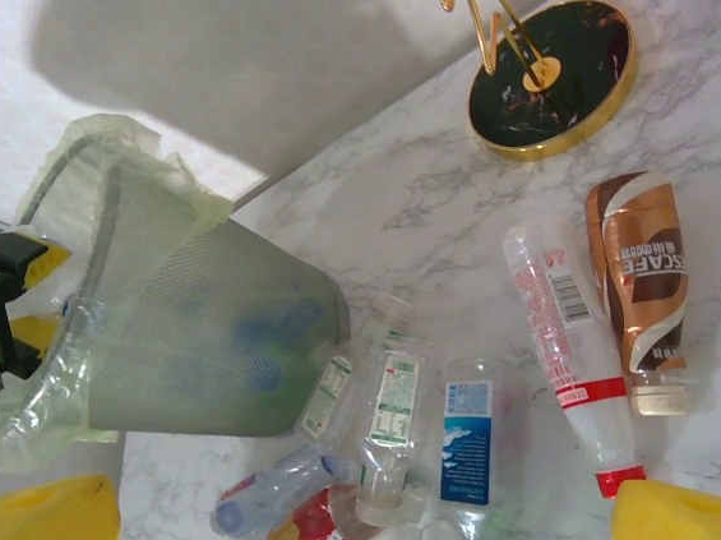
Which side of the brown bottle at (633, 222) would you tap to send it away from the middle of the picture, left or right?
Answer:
left
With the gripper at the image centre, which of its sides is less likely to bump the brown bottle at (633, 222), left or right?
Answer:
left
